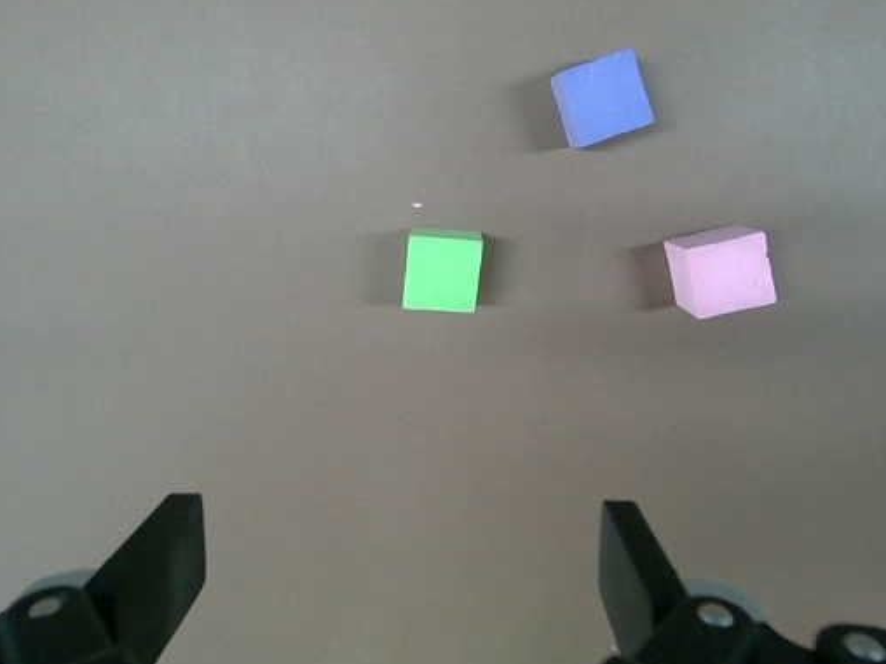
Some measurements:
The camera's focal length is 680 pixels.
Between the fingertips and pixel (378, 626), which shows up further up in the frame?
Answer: In the frame, the fingertips appear further up.
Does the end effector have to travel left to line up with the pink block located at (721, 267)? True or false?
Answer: false
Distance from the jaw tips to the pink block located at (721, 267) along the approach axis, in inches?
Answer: Estimated 14.8 in.
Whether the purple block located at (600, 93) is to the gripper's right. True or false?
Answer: true
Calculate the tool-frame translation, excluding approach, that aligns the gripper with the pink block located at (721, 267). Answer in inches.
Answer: Go 9.0 in to the right and 1.5 in up.
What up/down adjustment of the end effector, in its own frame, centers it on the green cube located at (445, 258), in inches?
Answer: The up/down offset of the green cube located at (445, 258) from the tool axis, in the gripper's own frame, is 1.8 in up.
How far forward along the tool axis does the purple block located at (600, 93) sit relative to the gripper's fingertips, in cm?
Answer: It's 37.0 cm.
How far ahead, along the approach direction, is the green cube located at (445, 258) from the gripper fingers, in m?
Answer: Roughly 0.387 m.
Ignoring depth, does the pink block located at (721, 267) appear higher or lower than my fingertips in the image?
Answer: In the image, the pink block located at (721, 267) appears higher than the fingertips.
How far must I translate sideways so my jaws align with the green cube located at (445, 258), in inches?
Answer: From here, 0.4 in to the right.
